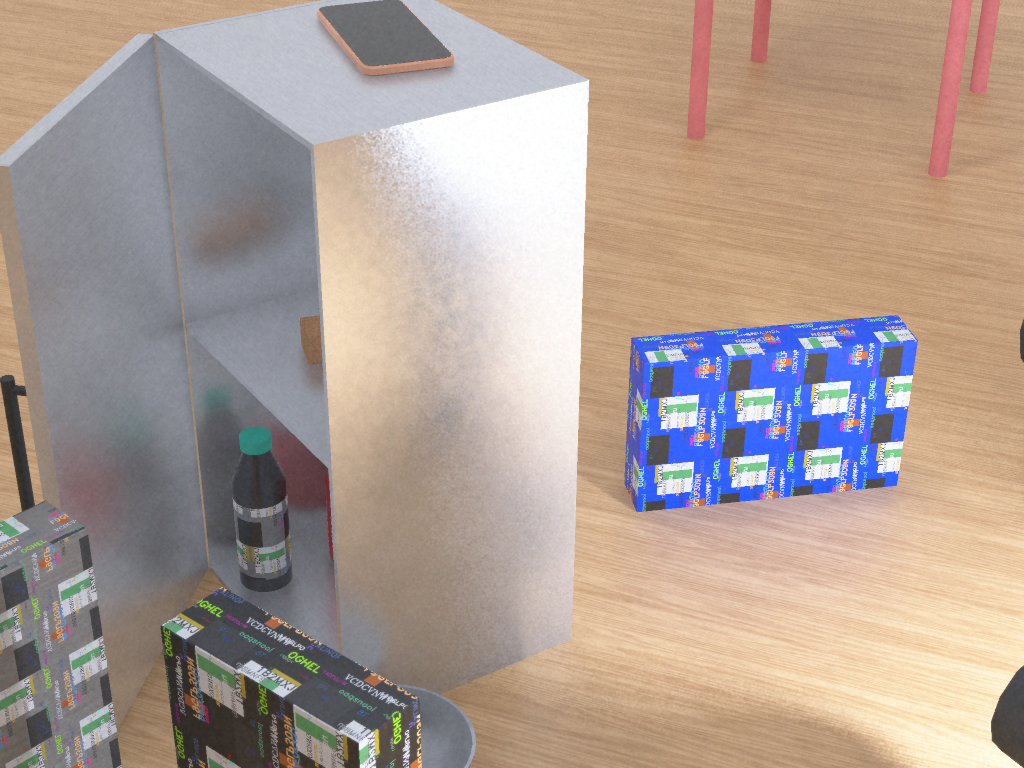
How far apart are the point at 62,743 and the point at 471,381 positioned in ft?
1.413

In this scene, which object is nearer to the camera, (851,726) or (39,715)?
(39,715)

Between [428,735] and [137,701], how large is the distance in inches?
10.77

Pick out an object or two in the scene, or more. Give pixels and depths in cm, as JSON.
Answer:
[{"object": "bottle", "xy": [261, 514], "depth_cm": 164.0}, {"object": "box", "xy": [767, 411], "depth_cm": 178.3}]

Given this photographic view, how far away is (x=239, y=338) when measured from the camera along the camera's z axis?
1559mm

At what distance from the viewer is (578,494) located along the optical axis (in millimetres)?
1847

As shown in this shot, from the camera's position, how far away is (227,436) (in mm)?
1664

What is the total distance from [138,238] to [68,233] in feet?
0.469

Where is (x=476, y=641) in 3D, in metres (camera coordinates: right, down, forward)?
(-0.032, 0.234, 1.562)

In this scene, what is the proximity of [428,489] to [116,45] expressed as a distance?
6.137 feet

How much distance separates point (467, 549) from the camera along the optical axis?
1.504 m

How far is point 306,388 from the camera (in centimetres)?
148.3

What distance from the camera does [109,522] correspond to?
1.453 metres

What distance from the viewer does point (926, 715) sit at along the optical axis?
154.6 cm

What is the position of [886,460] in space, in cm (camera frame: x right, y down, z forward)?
(40.2, 8.2, 184.4)

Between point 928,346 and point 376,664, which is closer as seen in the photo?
point 376,664

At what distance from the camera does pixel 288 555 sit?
5.530 feet

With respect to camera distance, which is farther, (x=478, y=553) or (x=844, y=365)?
(x=844, y=365)
